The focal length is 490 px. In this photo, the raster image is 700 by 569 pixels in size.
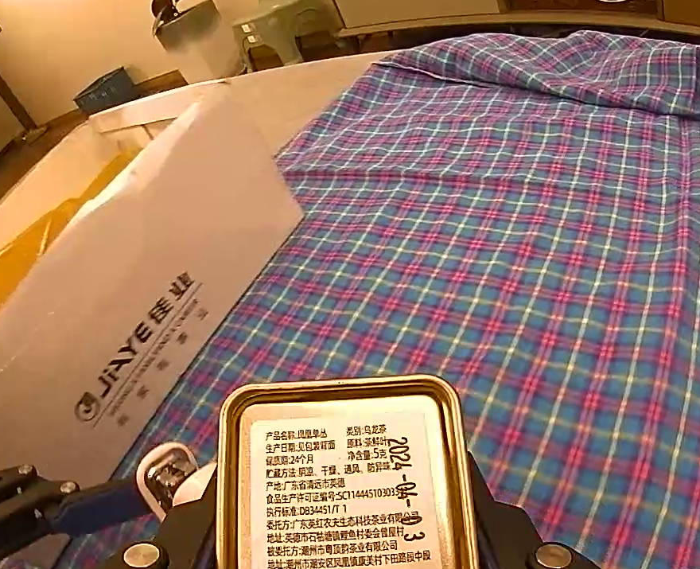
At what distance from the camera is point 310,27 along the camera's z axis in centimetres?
191.1

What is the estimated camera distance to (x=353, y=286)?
0.288 m

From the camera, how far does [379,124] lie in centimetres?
41.4

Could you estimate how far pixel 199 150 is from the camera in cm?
26.7

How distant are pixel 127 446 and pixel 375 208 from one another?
0.221m

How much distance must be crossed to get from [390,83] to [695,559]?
447mm

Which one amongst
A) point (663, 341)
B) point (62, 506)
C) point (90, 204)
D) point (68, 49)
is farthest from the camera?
point (68, 49)

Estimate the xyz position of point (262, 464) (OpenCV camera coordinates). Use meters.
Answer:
(-0.016, 0.032, 0.083)

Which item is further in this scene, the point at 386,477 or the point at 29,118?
the point at 29,118

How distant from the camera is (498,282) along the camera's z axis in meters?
0.250

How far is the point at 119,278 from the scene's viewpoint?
239 millimetres

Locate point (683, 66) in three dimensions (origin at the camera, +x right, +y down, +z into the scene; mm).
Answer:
(244, -168, 274)

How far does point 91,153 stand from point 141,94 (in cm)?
310.5

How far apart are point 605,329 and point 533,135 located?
17.7 centimetres

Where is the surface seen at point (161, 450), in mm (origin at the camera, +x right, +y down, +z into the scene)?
(-75, 64, 175)

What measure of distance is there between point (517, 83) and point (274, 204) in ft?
0.744

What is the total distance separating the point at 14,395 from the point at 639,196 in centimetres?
35.8

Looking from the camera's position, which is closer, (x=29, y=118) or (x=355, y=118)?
(x=355, y=118)

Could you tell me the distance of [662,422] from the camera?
0.166 metres

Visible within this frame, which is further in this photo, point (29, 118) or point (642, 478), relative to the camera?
point (29, 118)

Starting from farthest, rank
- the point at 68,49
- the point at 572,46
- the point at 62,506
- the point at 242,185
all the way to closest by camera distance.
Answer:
the point at 68,49 > the point at 572,46 > the point at 242,185 > the point at 62,506

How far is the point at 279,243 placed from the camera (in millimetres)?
336

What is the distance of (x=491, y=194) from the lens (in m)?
0.300
